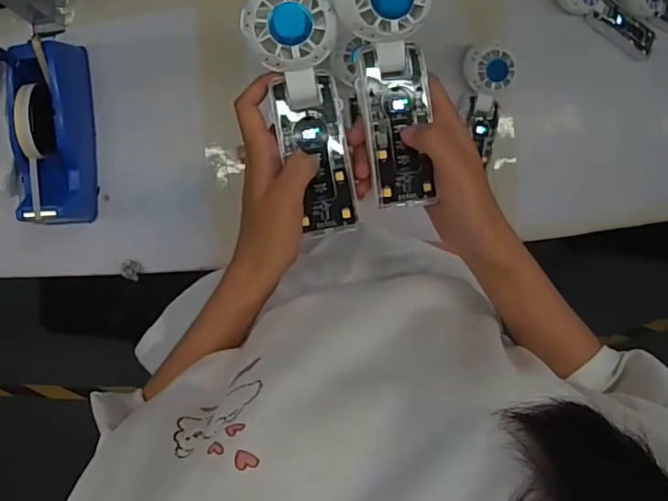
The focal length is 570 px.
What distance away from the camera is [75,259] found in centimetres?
61.9

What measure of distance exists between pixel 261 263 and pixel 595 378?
27.3 cm

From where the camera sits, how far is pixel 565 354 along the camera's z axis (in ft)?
1.308

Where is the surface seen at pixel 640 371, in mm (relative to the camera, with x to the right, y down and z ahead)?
(232, 96, 373)

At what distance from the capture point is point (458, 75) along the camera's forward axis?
0.616m

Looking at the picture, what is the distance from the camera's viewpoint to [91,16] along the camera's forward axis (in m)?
0.571

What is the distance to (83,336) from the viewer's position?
1323 mm

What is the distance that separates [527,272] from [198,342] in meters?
0.234

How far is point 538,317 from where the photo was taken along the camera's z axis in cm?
38.7

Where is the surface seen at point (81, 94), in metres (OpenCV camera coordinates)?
(-0.281, -0.171, 0.568)

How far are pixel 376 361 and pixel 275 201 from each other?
11.5cm

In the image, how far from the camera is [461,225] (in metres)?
0.365

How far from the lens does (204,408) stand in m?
0.333

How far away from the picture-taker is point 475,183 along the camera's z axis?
34.9 cm

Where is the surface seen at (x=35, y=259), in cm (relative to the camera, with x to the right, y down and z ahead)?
(-35.1, 1.8, 60.3)
